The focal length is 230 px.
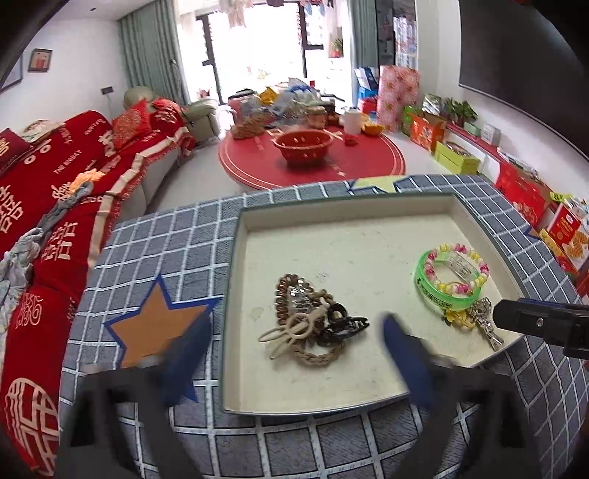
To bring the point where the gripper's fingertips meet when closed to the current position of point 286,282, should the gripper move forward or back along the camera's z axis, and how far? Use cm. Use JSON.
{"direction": "forward", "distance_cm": 5.7}

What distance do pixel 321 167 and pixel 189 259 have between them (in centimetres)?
50.3

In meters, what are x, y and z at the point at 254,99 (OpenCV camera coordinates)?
(-0.229, -0.829, 1.016)

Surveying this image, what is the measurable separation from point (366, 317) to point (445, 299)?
0.075 meters

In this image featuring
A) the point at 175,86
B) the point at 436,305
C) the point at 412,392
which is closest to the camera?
the point at 412,392

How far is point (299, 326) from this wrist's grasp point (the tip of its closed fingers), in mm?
41

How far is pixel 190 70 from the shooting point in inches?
94.32

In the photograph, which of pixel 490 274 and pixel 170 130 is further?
pixel 170 130

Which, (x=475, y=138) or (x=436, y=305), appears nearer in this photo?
(x=436, y=305)

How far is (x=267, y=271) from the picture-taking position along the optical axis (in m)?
0.232

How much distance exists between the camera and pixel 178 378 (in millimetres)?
67

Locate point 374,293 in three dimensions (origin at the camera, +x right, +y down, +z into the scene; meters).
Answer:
(0.072, 0.039, 0.202)

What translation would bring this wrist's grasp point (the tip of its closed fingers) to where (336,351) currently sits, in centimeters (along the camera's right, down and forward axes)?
(3.1, 4.3, 3.5)

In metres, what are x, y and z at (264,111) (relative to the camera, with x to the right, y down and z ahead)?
(-0.171, -0.731, 1.007)

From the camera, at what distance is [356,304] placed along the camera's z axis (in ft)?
0.647

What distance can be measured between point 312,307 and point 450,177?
0.378 m

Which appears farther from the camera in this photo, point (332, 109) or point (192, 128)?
point (192, 128)

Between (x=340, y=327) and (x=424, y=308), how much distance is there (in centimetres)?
9.0

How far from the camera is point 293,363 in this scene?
0.166 meters

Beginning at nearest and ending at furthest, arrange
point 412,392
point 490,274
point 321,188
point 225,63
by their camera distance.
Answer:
point 412,392 < point 490,274 < point 321,188 < point 225,63

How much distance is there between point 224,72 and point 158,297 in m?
4.706

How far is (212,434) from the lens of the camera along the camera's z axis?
0.413ft

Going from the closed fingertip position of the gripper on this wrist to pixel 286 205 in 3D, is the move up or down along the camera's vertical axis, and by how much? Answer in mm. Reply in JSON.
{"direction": "up", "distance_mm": 88}

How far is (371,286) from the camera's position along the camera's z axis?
209 millimetres

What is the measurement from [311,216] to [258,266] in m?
0.086

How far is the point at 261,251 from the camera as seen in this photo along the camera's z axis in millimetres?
252

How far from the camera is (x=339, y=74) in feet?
9.790
